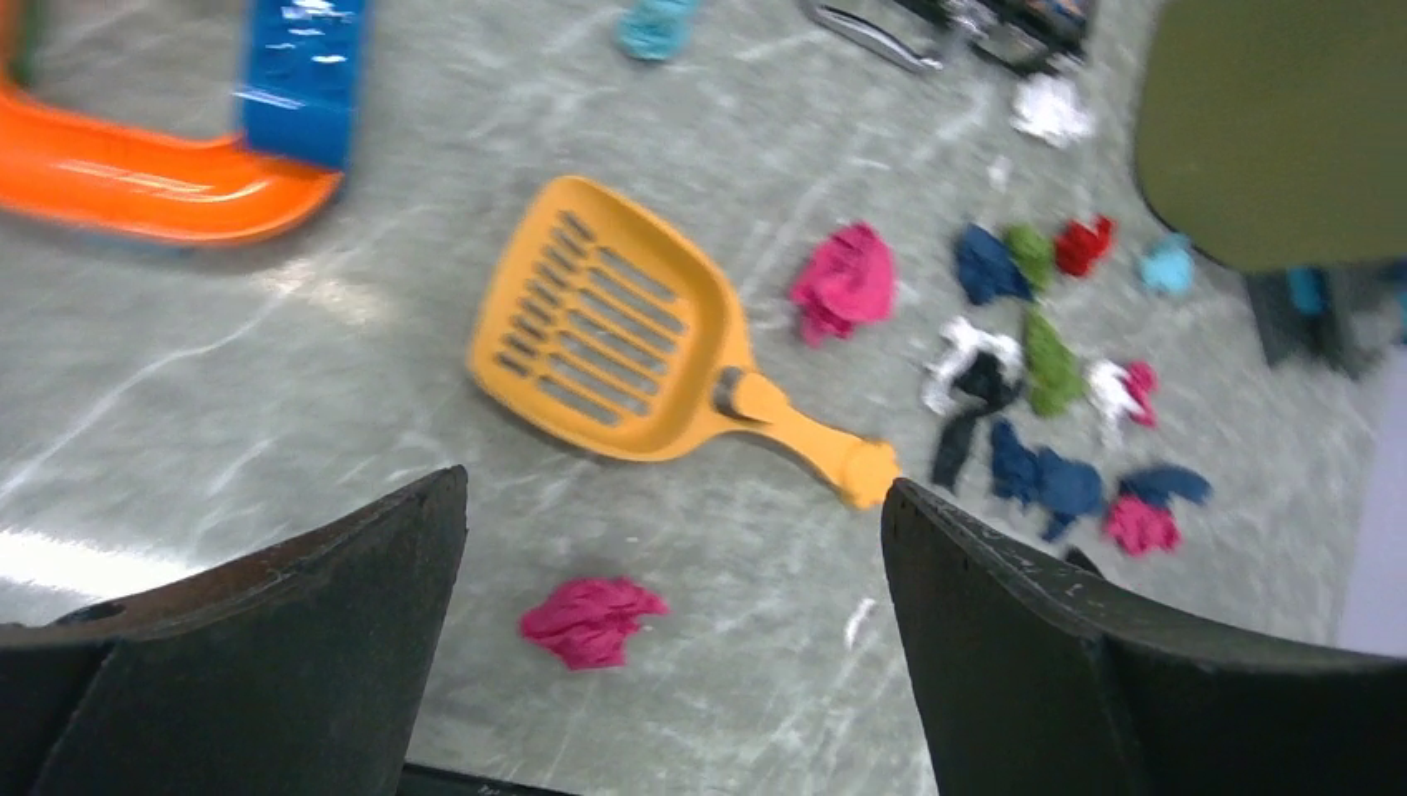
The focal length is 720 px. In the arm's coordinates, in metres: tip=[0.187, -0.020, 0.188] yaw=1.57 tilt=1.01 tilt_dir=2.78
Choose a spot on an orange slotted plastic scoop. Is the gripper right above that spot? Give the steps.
Orange slotted plastic scoop: at (608, 347)
Spot straight below the gripper: (481, 452)
Offset right in the image ~ 0.056 m
Offset up in the image ~ 0.049 m
Image right, in the arm's axes = (cos(yaw), sin(yaw)) = (cos(1.57), sin(1.57)) = (0.001, 1.000)
Image up, in the arm's axes = (-sin(yaw), cos(yaw)) = (-1.000, 0.001)
Move = offset right * image right + offset up * image up = 0.056 * (0.001, 1.000) + 0.049 * (-1.000, 0.001) = (-0.049, 0.056) m
New position = tip + move = (0.187, -0.020) + (-0.049, 0.056) = (0.138, 0.036) m
Distance to move = sqrt((-0.049)**2 + 0.056**2) = 0.074 m
Lined up (within 0.02 m)? 0.074 >= 0.02, so no
